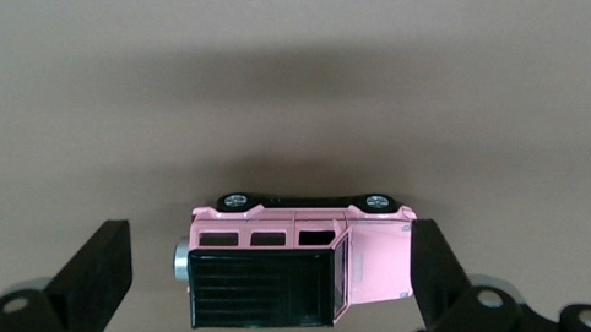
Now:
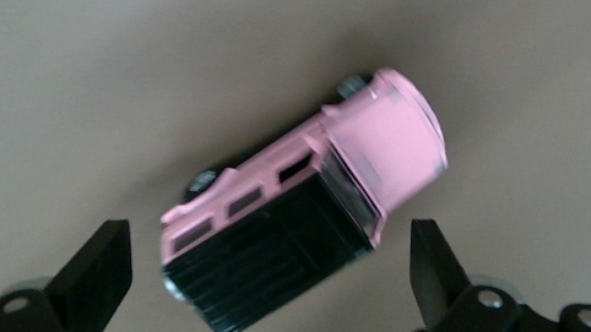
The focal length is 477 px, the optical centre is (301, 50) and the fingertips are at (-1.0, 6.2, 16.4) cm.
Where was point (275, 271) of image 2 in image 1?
[261, 300]
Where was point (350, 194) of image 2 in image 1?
[338, 277]
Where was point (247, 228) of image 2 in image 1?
[261, 259]
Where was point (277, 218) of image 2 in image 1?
[286, 265]
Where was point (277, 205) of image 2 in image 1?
[290, 256]
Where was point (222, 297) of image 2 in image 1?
[216, 297]
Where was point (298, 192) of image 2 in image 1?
[310, 256]
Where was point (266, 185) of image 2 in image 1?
[288, 237]
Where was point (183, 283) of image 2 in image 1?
[197, 271]
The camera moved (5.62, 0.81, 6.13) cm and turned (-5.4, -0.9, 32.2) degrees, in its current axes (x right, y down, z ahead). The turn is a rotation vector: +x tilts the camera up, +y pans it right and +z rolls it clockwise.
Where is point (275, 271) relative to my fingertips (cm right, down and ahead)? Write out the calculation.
Same point in image 1: (261, 300)
Lens distortion: small
Corrected for the turn = (261, 300) rotated by (5.4, 0.9, -32.2) degrees = (391, 229)
Parallax in x = 391 - 275 = 116 px
Pixels from centre = 391 - 301 = 90 px
Depth = (focal length * move right - pixels from centre * move ahead) / parallax = (477 * 5.62 - 90 * 6.13) / 116 = (2680.74 - 551.7) / 116 = 2129.04 / 116 = 18.4 cm
Right of the camera = (x - centre x) * depth / focal length = (275 - 301) * 18.4 / 477 = -1.0 cm
Down from the camera = (y - centre y) * depth / focal length = (271 - 50) * 18.4 / 477 = 8.5 cm
Offset = (right, down, depth) - fingertips = (-1.0, 8.5, 18.4) - (-1.0, 6.2, 16.4) = (0.0, 2.3, 2.0) cm
Would the fingertips close on that exact spot? no
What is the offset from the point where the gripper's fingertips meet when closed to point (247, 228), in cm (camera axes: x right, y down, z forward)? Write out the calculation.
Same point in image 1: (261, 259)
Lens distortion: small
Corrected for the turn = (261, 259) rotated by (5.4, 0.9, -32.2) degrees = (371, 197)
Parallax in x = 371 - 247 = 124 px
Pixels from centre = 371 - 301 = 70 px
Depth = (focal length * move right - pixels from centre * move ahead) / parallax = (477 * 5.62 - 70 * 6.13) / 124 = (2680.74 - 429.1) / 124 = 2251.64 / 124 = 18.2 cm
Right of the camera = (x - centre x) * depth / focal length = (247 - 301) * 18.2 / 477 = -2.1 cm
Down from the camera = (y - centre y) * depth / focal length = (228 - 50) * 18.2 / 477 = 6.8 cm
Offset = (right, down, depth) - fingertips = (-2.1, 6.8, 18.2) - (-1.0, 6.2, 16.4) = (-1.1, 0.6, 1.8) cm
Would the fingertips close on that exact spot? no
